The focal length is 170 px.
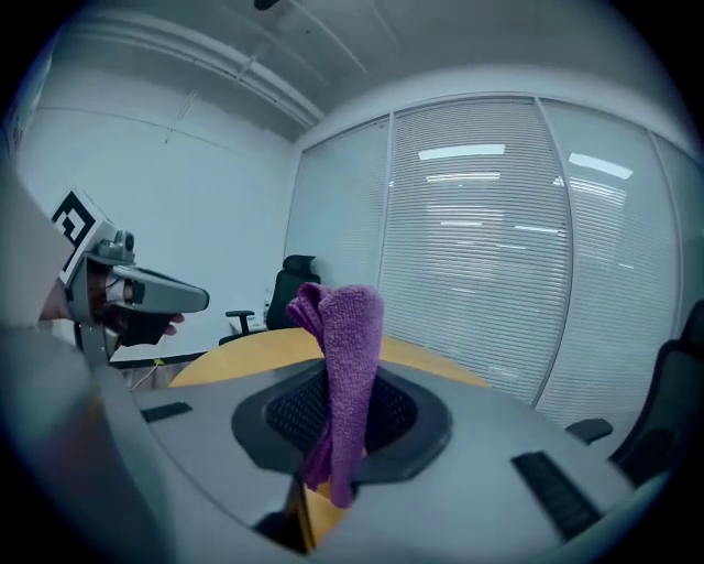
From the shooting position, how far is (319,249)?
4.822ft

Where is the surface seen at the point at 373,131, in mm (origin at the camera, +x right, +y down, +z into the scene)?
(195, -1276, 1163)

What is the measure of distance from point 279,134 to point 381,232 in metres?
1.966

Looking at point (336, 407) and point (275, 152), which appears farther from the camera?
point (275, 152)

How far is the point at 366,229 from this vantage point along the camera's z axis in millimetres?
1195

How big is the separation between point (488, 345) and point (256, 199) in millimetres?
2343

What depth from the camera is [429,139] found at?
89.1cm

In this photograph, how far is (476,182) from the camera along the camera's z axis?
2.444 ft

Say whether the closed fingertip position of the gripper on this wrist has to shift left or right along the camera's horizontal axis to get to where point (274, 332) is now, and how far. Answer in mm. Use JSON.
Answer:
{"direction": "left", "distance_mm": 377}

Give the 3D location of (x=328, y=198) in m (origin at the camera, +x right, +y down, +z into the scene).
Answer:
(-0.207, -0.729, 1.431)

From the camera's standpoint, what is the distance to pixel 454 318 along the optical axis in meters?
0.820

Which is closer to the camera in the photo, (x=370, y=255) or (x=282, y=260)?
(x=370, y=255)

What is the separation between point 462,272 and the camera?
80.8 centimetres

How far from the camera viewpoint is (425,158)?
3.015ft

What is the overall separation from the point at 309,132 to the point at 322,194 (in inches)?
41.58

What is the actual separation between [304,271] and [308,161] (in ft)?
4.264

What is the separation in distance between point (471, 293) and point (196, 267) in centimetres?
217.4

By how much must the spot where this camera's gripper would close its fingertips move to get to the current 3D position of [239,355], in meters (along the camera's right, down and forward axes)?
(-0.399, 0.225, 0.401)

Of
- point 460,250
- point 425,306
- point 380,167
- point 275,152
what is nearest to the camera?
point 460,250

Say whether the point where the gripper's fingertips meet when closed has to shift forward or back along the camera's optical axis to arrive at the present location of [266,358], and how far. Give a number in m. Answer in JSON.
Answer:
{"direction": "forward", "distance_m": 0.426}

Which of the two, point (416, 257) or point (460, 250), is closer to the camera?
point (460, 250)

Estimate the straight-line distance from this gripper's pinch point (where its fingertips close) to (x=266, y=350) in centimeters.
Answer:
61.9

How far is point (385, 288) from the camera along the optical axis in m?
1.075

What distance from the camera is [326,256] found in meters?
1.420

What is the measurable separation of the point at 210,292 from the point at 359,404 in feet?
6.301

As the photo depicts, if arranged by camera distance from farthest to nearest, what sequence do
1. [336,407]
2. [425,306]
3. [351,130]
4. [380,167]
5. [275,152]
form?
[275,152], [351,130], [380,167], [425,306], [336,407]

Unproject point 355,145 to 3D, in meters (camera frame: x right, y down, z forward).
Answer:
(0.044, -1.191, 1.265)
